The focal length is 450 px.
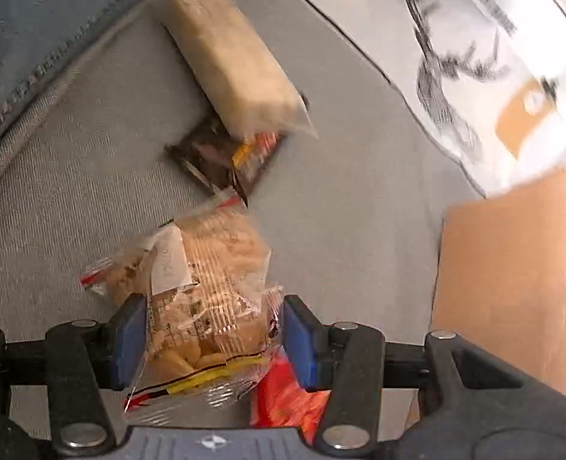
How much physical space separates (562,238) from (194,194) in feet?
0.82

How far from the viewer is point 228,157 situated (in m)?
0.24

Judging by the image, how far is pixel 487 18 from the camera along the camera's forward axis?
475mm

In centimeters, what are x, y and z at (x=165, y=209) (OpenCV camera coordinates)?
(-6.0, -1.0, 22.5)

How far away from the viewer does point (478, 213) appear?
0.36m

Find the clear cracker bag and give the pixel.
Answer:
[197,293]

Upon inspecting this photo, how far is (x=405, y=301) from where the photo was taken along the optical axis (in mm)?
325

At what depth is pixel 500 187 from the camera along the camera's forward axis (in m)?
0.50

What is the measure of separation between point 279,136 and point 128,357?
7.97 inches

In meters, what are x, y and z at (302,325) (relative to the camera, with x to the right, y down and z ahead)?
(0.005, 0.026, 0.118)

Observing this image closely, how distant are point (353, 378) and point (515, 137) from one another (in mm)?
581

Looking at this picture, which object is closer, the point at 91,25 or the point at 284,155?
the point at 91,25

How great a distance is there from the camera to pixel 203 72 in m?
0.24

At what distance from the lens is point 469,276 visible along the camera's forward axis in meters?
0.33

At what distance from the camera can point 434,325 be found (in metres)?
0.33

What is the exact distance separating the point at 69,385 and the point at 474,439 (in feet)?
0.23

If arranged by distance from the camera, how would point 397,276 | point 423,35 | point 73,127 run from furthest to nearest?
point 423,35, point 397,276, point 73,127

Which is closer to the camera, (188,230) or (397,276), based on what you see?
(188,230)
